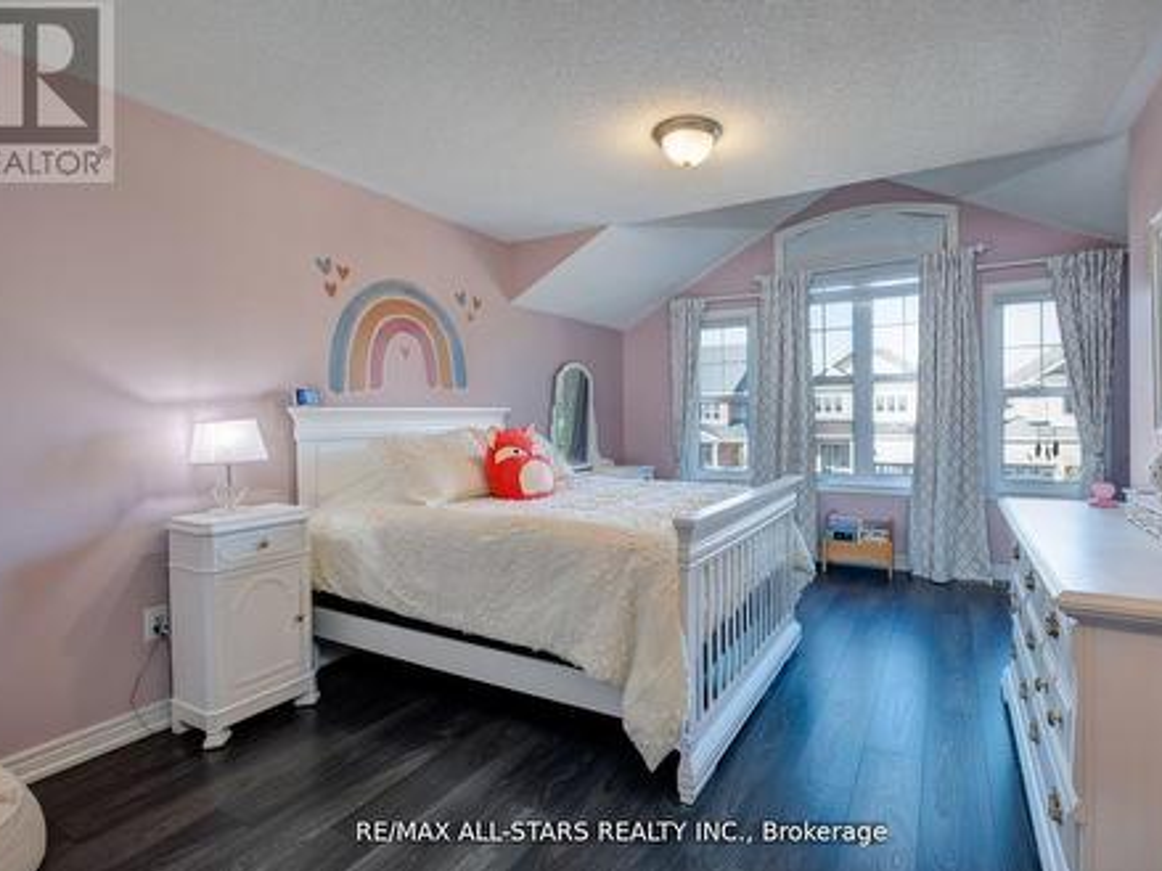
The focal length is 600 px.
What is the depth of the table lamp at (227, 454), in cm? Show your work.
Edge pixels: (227, 419), (227, 509)
True size: about 33.9 cm
Apparent size = 509 - 419 = 90 px
Distance = focal length * true size / apparent size = 600 * 33.9 / 90 = 226.0 cm
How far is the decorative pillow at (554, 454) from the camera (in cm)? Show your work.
Edge pixels: (536, 428), (564, 487)
True size: about 37.2 cm
Apparent size = sqrt((564 - 536)^2 + (487 - 428)^2) = 65 px
Distance = focal length * true size / apparent size = 600 * 37.2 / 65 = 343.4 cm
